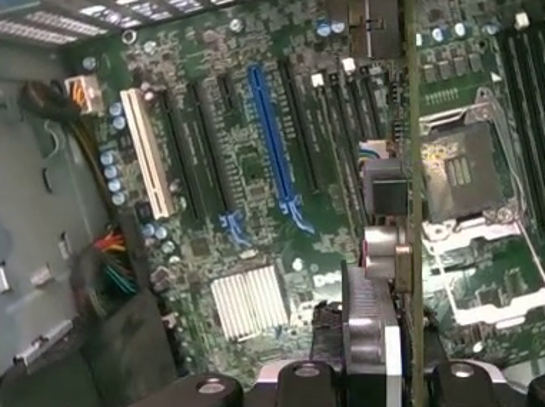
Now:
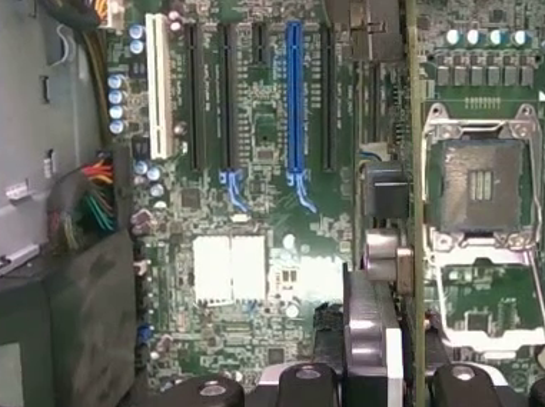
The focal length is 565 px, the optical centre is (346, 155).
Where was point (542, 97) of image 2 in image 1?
[495, 78]
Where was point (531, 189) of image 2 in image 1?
[506, 163]
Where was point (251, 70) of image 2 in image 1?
[226, 118]
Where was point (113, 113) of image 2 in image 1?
[112, 187]
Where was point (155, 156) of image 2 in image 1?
[158, 216]
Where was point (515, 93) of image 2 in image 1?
[469, 80]
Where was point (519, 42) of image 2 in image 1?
[461, 33]
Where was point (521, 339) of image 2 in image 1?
[528, 303]
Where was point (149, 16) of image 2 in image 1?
[123, 93]
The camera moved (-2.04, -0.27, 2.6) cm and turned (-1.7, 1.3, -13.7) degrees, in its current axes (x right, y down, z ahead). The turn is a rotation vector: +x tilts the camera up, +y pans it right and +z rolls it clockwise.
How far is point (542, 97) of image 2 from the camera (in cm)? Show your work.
Same point in image 1: (495, 78)
Lens distortion: small
With the camera's turn undone = (495, 78) rotated by (1.7, -1.3, 13.7) degrees = (498, 97)
Shift in x = 498 - 542 = -44 px
Pixels from centre = 498 - 346 = 152 px
Depth = (focal length * move right - pixels from centre * move ahead) / shift = (565 * (-2.04) - 152 * 2.6) / (-44) = (-1152.6 - 395.2) / (-44) = -1547.8 / (-44) = 35.2 cm
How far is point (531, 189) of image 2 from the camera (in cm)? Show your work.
Same point in image 1: (506, 163)
Lens distortion: small
With the camera's turn undone = (506, 163) rotated by (1.7, -1.3, 13.7) degrees = (488, 182)
Shift in x = 488 - 531 = -43 px
Pixels from centre = 488 - 346 = 142 px
Depth = (focal length * move right - pixels from centre * move ahead) / shift = (565 * (-2.04) - 142 * 2.6) / (-43) = (-1152.6 - 369.2) / (-43) = -1521.8 / (-43) = 35.4 cm
